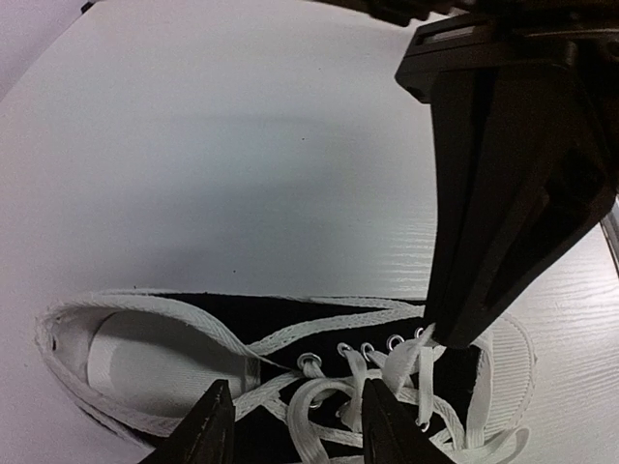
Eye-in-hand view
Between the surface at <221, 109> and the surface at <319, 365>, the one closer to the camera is the surface at <319, 365>.
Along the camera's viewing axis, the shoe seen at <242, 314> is 12 centimeters out.
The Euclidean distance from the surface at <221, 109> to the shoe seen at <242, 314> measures 21 centimeters.
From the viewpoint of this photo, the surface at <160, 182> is 23 centimeters away.
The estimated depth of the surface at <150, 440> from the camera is 9 centimeters.
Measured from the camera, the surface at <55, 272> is 18 centimeters away.
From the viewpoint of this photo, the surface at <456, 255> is 8 centimeters away.
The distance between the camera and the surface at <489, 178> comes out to 7 centimeters.
